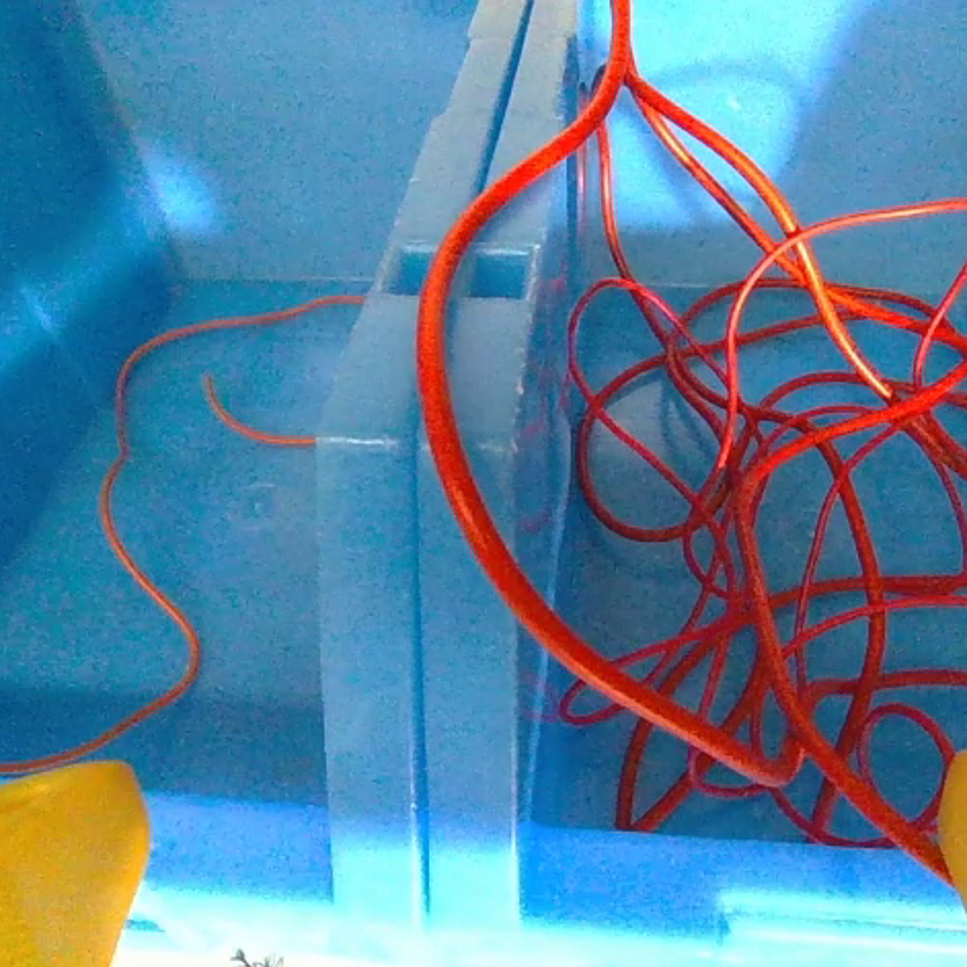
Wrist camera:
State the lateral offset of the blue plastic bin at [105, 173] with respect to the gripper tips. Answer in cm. 14 centimeters to the left.
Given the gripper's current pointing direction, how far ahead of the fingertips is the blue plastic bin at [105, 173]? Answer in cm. ~20 centimeters.
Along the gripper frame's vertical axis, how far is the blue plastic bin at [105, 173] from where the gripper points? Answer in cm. 6 centimeters up.
